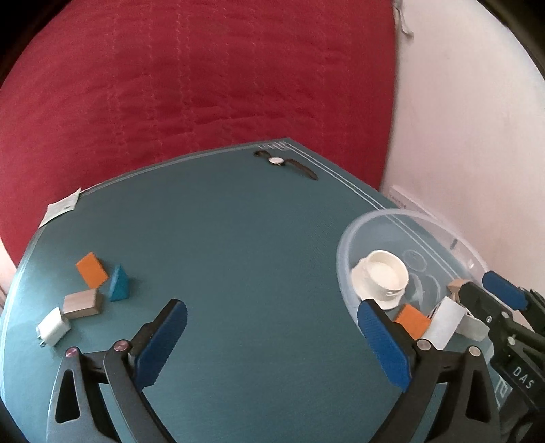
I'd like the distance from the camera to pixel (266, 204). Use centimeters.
Roughly 31.0 centimeters from the viewpoint.
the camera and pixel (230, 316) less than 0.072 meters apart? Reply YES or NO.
NO
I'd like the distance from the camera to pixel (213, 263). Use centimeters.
22.5 centimeters or so.
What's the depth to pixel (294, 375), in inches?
I'd say 5.4 inches.
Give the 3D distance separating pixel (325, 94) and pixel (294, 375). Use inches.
My estimate is 27.7 inches.
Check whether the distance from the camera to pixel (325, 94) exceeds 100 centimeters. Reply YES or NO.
NO
